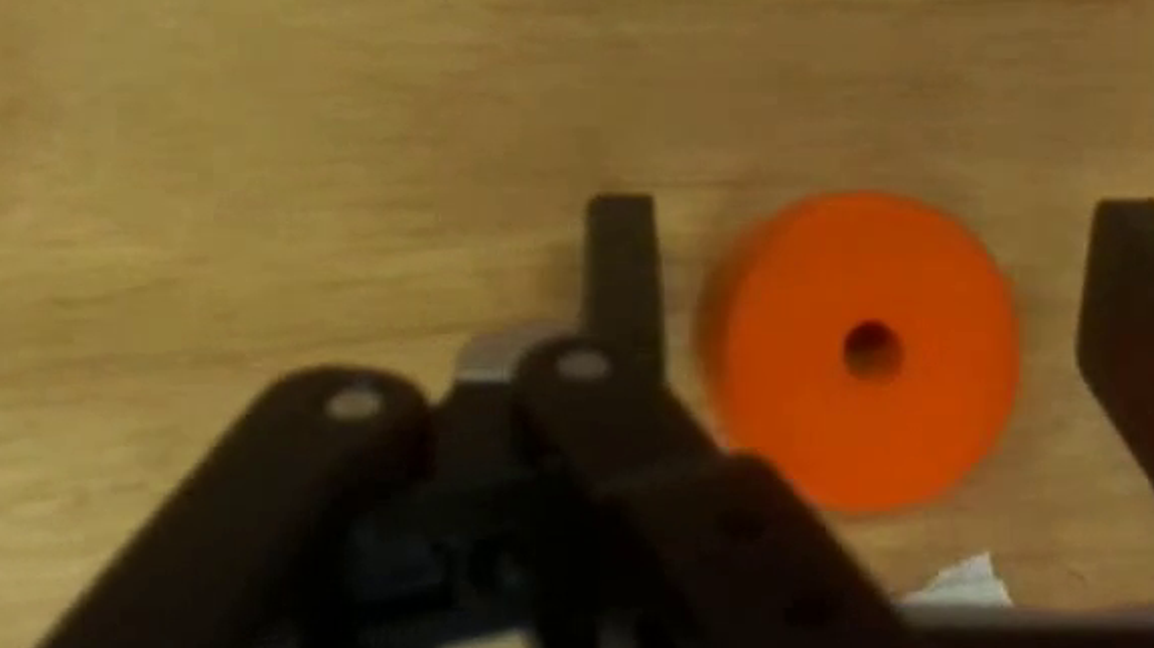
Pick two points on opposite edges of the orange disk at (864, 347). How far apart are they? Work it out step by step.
Actual span ≈ 3.8 cm
Opposite edges: (728, 251), (998, 442)
Span in pixels = sqrt((998 - 728)^2 + (442 - 251)^2) = 331 px
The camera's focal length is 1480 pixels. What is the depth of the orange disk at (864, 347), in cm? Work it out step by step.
Depth = focal length * actual span / span in pixels = 1480 * 3.8 / 331 = 17.0 cm
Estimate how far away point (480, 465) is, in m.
0.119
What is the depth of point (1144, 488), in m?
0.185
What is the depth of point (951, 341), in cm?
17.0
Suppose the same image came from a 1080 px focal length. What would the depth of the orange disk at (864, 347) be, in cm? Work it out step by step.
Depth = focal length * actual span / span in pixels = 1080 * 3.8 / 331 = 12.4 cm
